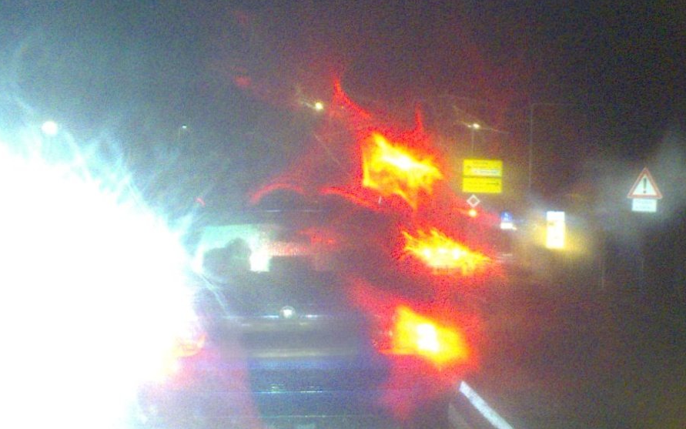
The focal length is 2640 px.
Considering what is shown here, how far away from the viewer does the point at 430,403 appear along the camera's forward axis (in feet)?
45.0

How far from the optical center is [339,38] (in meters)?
13.8

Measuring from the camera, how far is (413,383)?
13745 millimetres

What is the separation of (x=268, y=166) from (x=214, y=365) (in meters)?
1.07

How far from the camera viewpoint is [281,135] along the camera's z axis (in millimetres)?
13707

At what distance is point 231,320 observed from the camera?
13724mm

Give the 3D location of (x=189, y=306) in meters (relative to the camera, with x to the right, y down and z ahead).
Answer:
(-0.80, 0.48, 13.79)

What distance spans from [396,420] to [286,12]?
2.19 meters

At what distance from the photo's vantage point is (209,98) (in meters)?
13.8

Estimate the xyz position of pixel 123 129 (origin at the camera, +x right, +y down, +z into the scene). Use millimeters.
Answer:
(-1156, -441, 13892)

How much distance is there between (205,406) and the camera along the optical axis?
1375 cm

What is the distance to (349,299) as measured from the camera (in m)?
13.8

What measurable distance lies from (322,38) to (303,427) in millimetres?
2010

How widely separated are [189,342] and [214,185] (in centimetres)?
83

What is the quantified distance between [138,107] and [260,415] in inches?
67.5

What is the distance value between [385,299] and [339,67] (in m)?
1.23

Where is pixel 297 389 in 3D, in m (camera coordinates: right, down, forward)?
(-0.24, 0.90, 13.74)

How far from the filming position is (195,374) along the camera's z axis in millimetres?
13719
